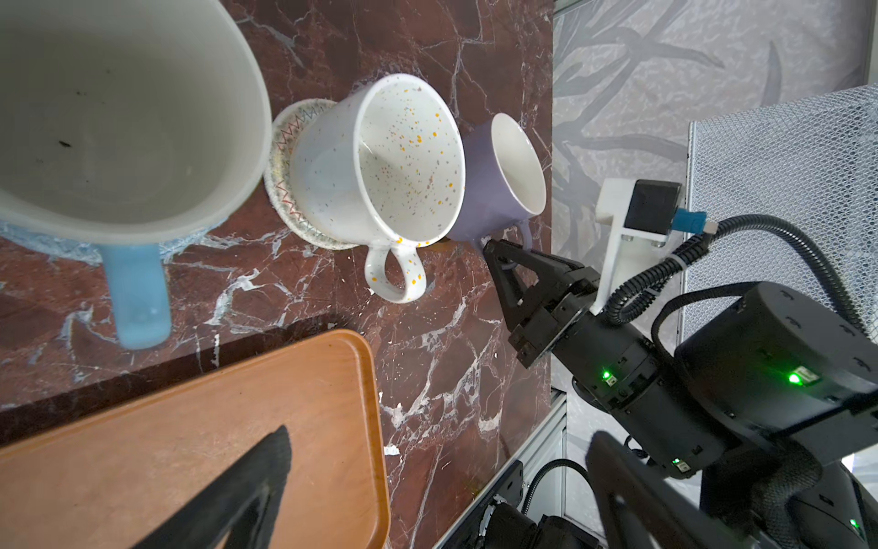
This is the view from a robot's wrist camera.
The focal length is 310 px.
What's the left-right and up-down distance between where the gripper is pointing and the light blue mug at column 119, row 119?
Left by 16.1 cm, up by 8.3 cm

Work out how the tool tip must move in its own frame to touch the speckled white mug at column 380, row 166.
Left by 4.5 cm, up by 4.7 cm, forward by 20.8 cm

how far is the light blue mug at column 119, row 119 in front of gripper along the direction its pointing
11.4 cm

